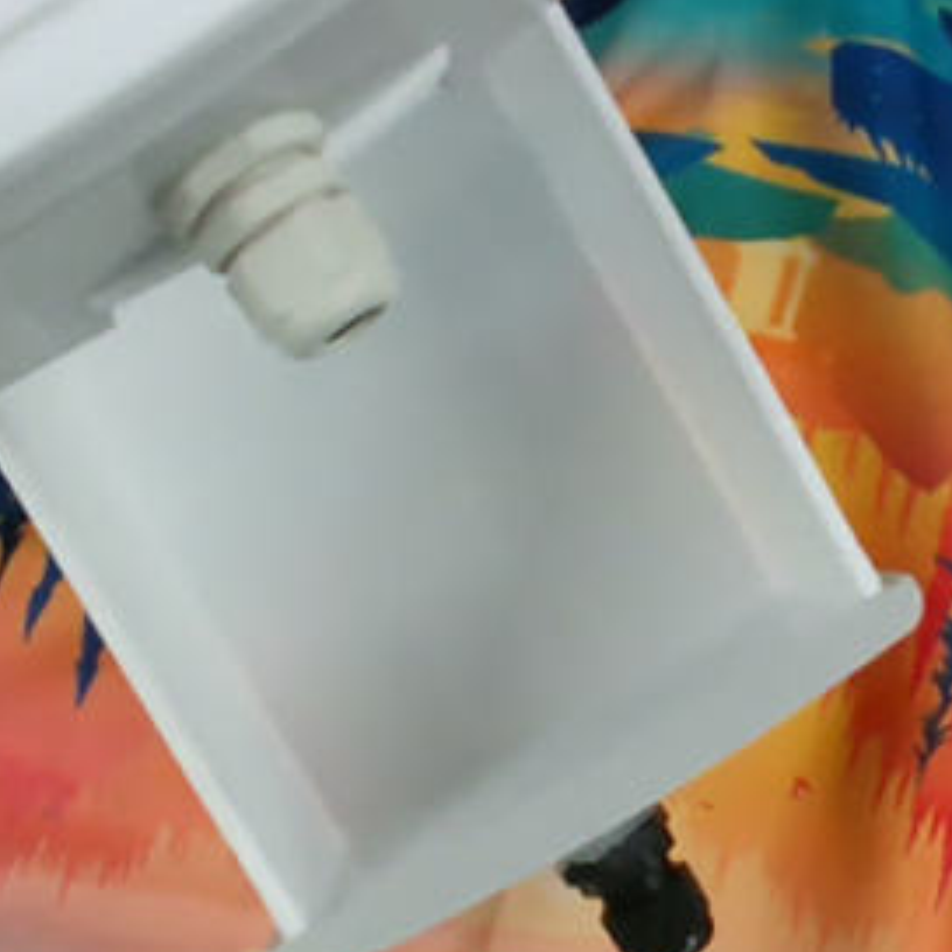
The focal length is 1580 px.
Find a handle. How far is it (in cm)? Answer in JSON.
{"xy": [645, 894], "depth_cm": 36.7}
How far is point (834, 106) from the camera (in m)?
0.436
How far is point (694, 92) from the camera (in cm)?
43.5
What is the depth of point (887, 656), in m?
0.441
